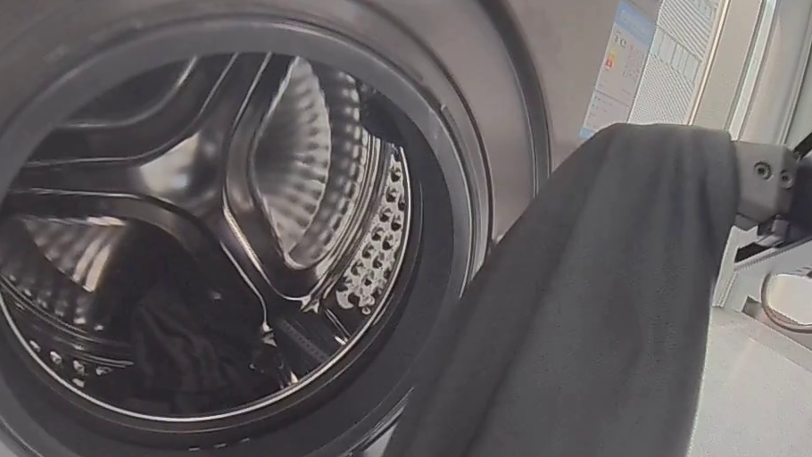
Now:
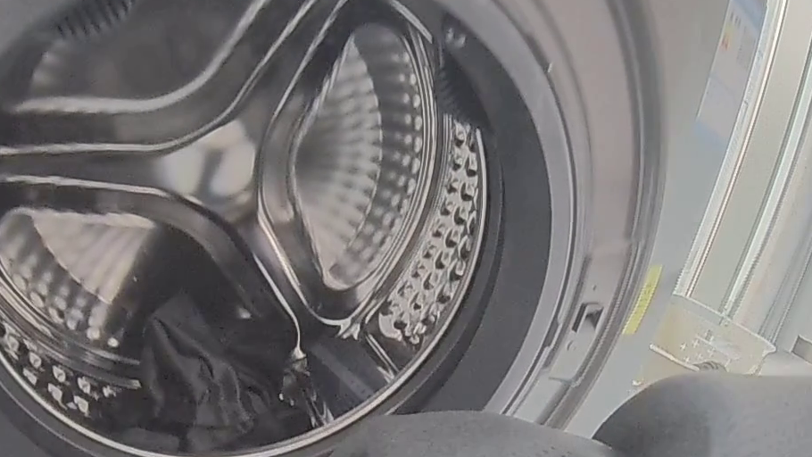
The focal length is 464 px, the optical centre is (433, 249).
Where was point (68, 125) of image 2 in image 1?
[50, 145]
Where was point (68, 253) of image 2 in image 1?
[52, 250]
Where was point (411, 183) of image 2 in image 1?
[360, 172]
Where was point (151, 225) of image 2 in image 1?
[126, 223]
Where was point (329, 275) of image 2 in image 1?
[290, 257]
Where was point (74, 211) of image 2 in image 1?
[56, 215]
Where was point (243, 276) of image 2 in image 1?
[212, 262]
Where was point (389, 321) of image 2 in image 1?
[344, 295]
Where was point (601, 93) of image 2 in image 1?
[491, 119]
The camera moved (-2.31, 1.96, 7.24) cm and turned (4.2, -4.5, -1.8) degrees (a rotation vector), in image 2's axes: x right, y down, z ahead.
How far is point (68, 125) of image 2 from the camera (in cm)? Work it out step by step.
In image 1: (50, 145)
Lens distortion: too large to triangulate
Estimated depth ~ 32.9 cm
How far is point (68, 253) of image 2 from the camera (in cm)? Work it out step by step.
In image 1: (52, 250)
Lens distortion: too large to triangulate
Estimated depth ~ 36.5 cm
